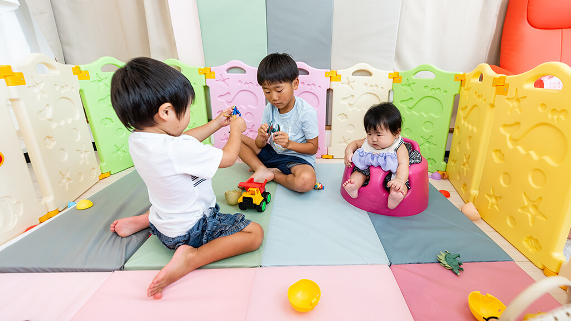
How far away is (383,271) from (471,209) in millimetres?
660

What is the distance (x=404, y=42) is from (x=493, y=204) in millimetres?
1221

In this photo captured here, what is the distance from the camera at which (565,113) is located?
3.01 feet

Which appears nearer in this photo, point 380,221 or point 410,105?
point 380,221

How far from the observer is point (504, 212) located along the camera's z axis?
3.89 feet

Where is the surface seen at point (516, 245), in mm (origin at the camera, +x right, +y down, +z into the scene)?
(907, 335, 1109)

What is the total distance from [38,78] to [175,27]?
955 mm

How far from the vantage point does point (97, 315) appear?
32.1 inches

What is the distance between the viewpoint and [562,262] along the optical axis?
36.5 inches

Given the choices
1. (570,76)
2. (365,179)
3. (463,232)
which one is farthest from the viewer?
(365,179)

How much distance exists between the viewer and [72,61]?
208 centimetres

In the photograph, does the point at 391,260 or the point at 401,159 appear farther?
the point at 401,159

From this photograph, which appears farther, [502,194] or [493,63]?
[493,63]

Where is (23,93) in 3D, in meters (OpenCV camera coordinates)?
(-1.18, -0.30, 1.27)

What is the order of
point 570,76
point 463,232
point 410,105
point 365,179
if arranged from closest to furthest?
point 570,76, point 463,232, point 365,179, point 410,105

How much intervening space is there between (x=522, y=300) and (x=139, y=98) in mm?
1004

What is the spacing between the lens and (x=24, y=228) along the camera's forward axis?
4.16 ft

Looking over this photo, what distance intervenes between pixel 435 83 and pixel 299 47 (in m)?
0.92

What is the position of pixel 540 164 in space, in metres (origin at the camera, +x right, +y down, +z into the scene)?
(0.91, 0.01, 1.01)

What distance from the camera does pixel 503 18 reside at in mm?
1846

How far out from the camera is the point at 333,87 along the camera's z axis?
6.60 feet

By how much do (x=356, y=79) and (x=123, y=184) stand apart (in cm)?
164

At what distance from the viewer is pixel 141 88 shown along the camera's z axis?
2.60 feet
